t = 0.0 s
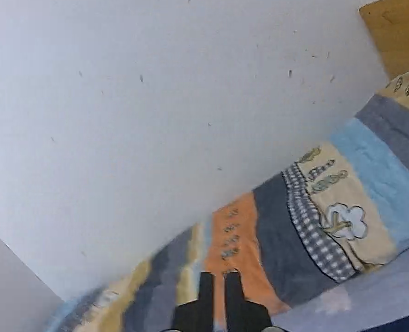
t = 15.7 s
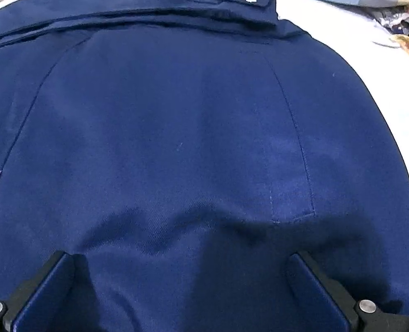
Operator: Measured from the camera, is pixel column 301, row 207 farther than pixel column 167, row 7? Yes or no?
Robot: no
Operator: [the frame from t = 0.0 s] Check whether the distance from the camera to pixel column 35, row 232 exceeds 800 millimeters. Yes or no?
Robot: yes
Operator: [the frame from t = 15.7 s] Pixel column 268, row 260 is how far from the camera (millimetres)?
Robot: 101 millimeters
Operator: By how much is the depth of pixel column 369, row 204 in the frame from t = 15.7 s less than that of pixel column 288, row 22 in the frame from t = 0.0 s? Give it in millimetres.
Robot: 776 millimeters
